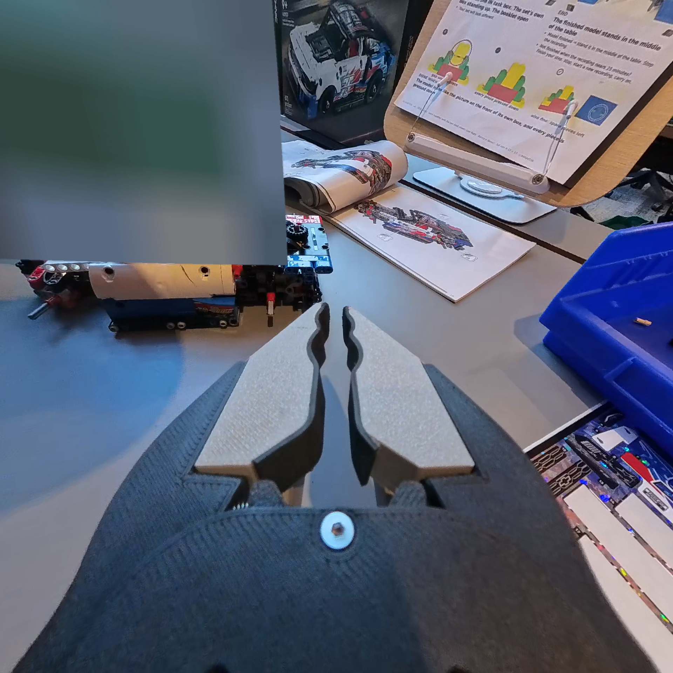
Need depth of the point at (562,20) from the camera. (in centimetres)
Depth: 33.8 cm.
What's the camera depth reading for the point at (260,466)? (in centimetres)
Roughly 6.4 cm from the viewpoint.
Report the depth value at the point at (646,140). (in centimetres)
Approximately 31.5 cm.
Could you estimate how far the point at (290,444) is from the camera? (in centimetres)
Around 6.8 cm.
